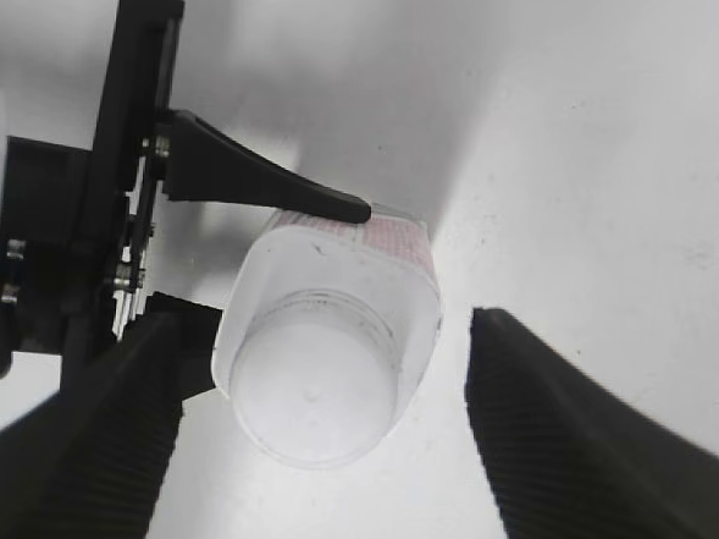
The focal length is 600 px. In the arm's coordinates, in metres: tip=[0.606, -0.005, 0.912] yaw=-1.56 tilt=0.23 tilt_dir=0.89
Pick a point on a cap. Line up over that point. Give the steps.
Cap: at (317, 379)
Spot straight below the gripper: (335, 327)
Error right in the picture ≈ -0.003 m
Error up in the picture ≈ -0.011 m
Picture right, in the arm's axes = (cos(yaw), sin(yaw)) = (cos(-1.56), sin(-1.56)) = (0.011, -1.000)
Picture up, in the arm's axes = (-sin(yaw), cos(yaw)) = (1.000, 0.011)
Move = error right × picture right + error up × picture up = -0.003 × (0.011, -1.000) + (-0.011) × (1.000, 0.011) = (-0.011, 0.003) m
New position = tip + move = (0.606, -0.005) + (-0.011, 0.003) = (0.595, -0.002) m
Distance to move = √((-0.011)² + 0.003²) = 0.011 m
Lined up already (within 0.02 m)? 0.011 < 0.02, so yes
